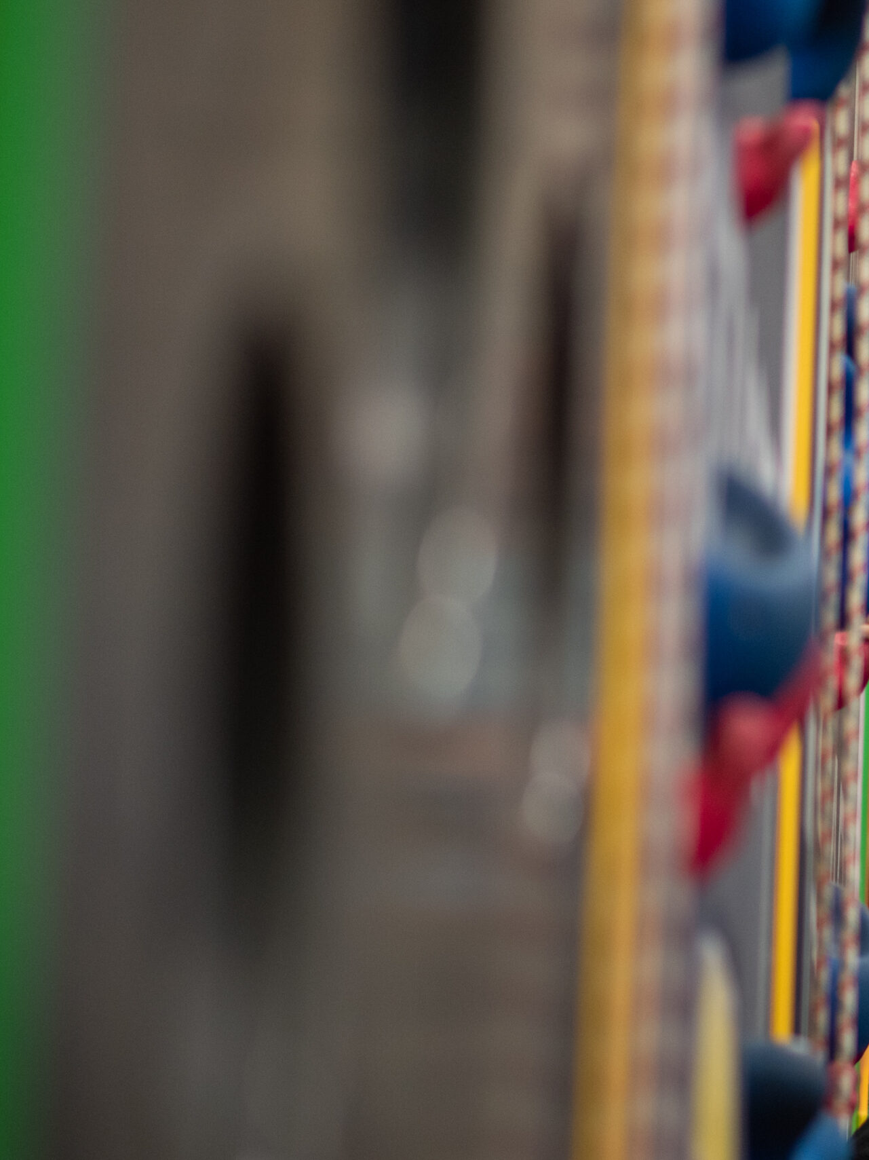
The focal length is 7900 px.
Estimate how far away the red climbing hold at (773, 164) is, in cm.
700.9
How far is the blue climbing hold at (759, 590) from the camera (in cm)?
612.5
